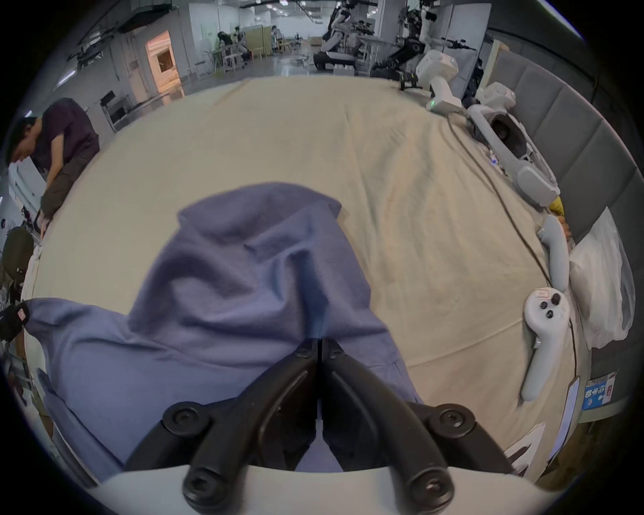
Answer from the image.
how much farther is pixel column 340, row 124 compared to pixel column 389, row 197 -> About 0.073 m.
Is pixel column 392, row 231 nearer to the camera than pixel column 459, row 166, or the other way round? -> Pixel column 392, row 231.
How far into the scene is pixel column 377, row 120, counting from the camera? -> About 0.287 m.
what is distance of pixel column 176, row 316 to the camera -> About 0.122 m.
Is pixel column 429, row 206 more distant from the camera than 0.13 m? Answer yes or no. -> Yes.
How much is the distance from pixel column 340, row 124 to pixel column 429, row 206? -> About 0.203 m.
